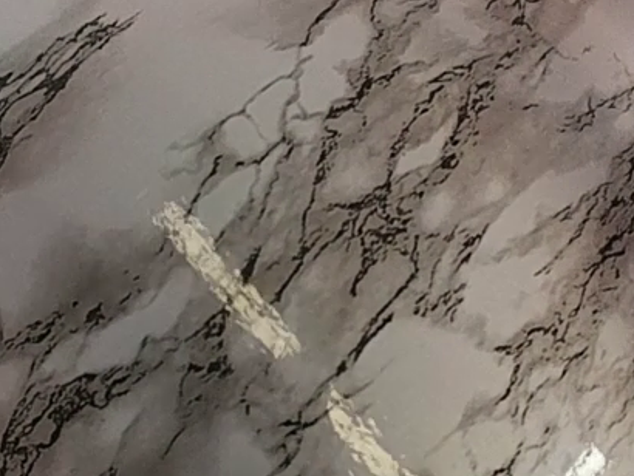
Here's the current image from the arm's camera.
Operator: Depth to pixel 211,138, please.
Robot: About 11.6 cm
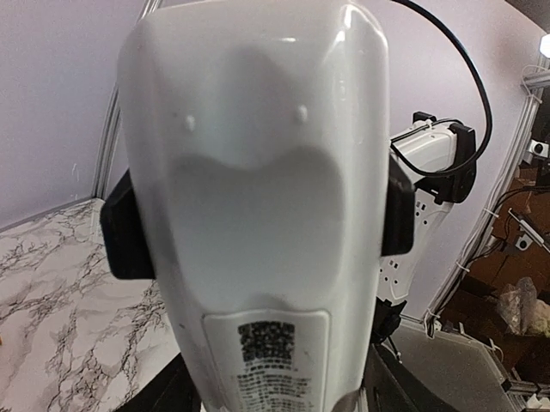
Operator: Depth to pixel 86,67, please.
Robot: About 52.3 cm
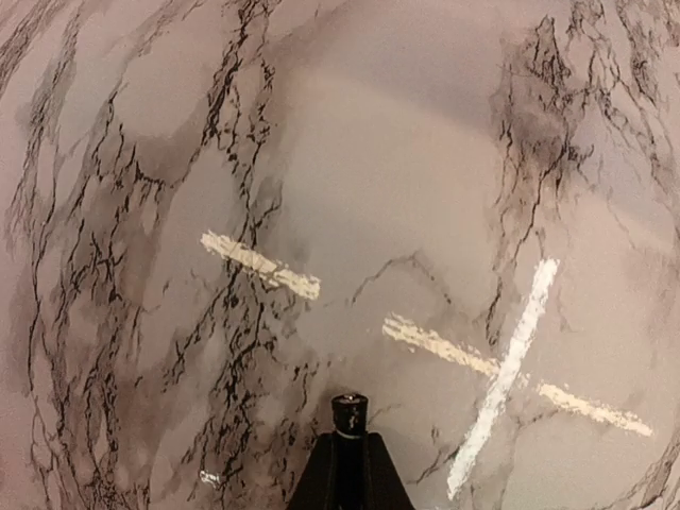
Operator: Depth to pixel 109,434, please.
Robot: About 9.8 cm
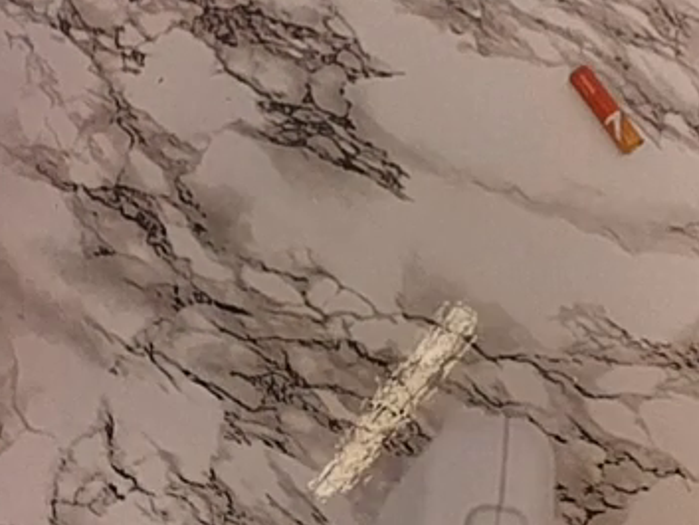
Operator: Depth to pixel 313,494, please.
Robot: About 21.6 cm
